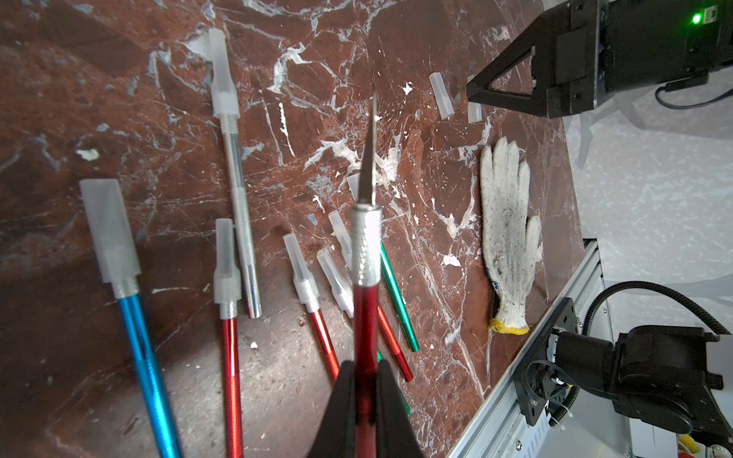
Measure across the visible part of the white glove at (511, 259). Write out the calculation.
Real size ≈ 22.3 cm
Opposite edges: (505, 137), (516, 334)
Size in pixels = √((516 - 505)² + (334 - 137)²) = 197 px
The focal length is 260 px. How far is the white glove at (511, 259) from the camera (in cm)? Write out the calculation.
Distance from the camera = focal length · real size / size in pixels = 260 · 22.3 / 197 = 29.4 cm
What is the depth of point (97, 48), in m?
0.115
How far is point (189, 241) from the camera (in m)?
0.131
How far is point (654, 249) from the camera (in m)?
0.487
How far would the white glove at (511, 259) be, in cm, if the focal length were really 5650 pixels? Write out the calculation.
Distance from the camera = focal length · real size / size in pixels = 5650 · 22.3 / 197 = 639.6 cm
